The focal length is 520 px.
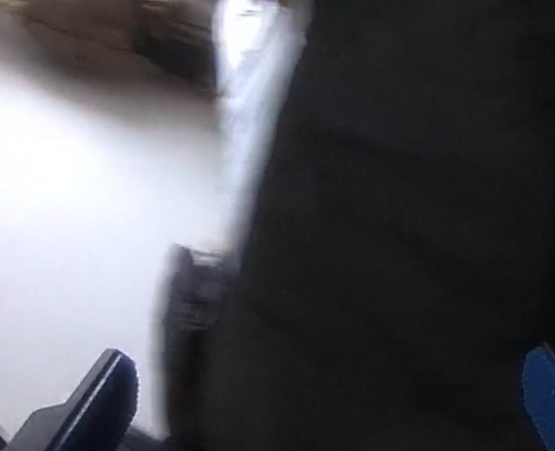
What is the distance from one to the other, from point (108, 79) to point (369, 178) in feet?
8.137

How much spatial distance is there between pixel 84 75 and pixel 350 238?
2.485 meters

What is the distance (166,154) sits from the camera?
2261 millimetres

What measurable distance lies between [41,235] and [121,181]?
468 millimetres

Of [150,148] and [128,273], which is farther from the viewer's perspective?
[150,148]

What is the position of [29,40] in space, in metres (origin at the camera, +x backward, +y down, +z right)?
(-2.386, -0.963, -1.337)

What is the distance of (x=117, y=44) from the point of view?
2241 mm

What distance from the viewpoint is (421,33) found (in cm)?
20.4

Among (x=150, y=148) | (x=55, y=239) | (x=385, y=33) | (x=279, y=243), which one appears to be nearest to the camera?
(x=385, y=33)

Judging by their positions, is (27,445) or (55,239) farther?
(55,239)

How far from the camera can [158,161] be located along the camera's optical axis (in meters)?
2.213

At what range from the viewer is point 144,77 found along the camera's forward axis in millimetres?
2473

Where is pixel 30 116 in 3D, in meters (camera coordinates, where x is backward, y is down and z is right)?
(-2.040, -0.467, -1.091)

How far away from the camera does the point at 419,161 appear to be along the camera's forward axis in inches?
8.05

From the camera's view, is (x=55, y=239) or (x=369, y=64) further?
(x=55, y=239)

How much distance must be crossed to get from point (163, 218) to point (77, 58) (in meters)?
0.976

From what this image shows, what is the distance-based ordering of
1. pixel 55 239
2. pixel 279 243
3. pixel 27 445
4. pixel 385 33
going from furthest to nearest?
1. pixel 55 239
2. pixel 279 243
3. pixel 385 33
4. pixel 27 445

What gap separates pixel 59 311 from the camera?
4.929 feet

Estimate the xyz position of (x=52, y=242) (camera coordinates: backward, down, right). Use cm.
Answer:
(-168.1, 6.0, -78.6)

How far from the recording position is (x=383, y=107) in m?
0.226

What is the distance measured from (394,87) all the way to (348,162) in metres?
0.045

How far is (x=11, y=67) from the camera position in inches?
86.53

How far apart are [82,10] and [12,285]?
138.3 cm
